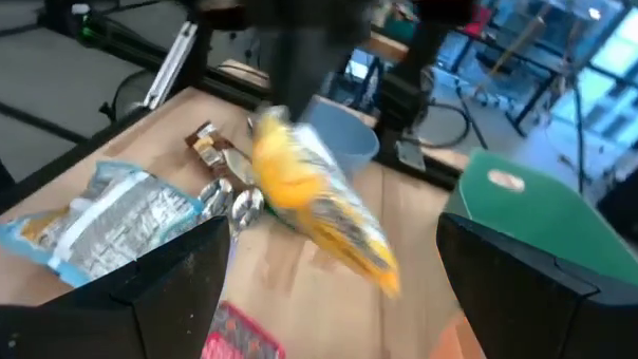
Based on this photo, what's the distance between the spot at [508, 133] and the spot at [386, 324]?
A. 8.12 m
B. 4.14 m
B
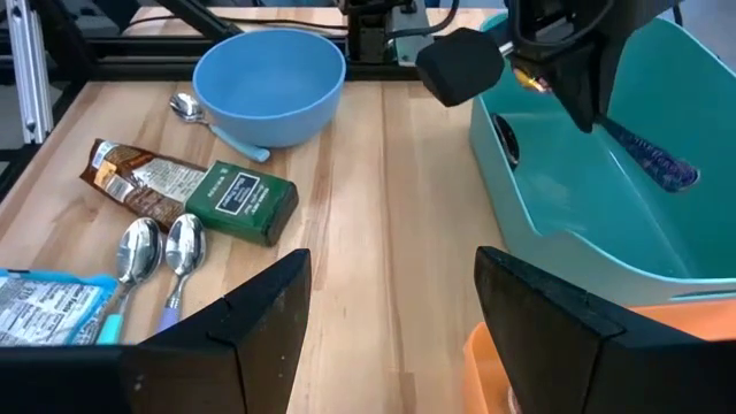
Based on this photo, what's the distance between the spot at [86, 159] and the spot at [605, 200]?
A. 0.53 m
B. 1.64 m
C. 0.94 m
A
